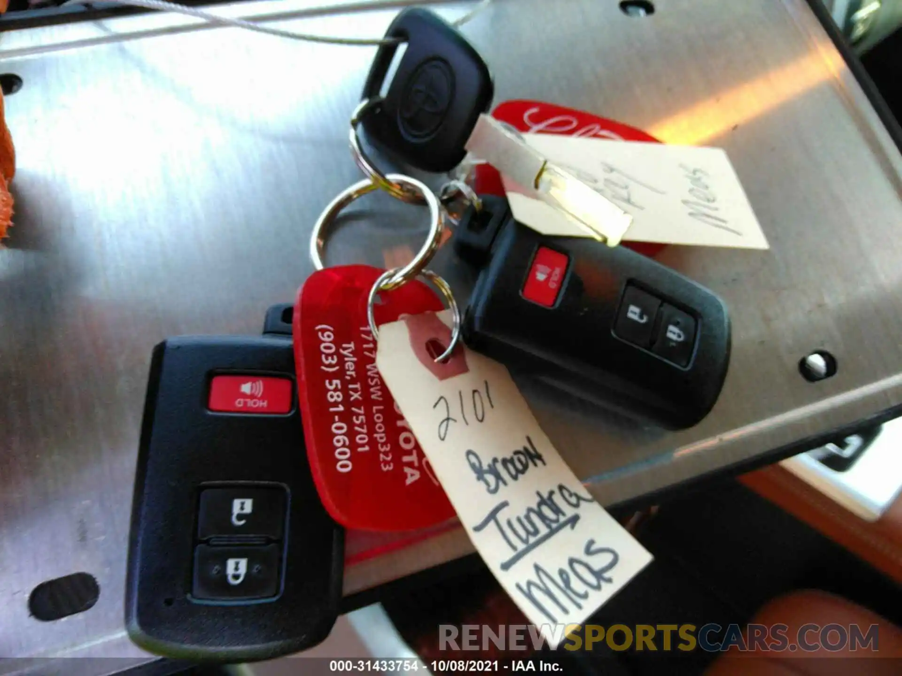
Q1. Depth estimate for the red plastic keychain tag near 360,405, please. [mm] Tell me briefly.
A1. 214 mm or so.

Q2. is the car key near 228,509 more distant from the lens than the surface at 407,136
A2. nope

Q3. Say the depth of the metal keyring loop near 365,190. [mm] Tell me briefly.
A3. 241 mm, roughly.

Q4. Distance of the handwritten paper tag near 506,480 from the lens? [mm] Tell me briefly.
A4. Roughly 215 mm.

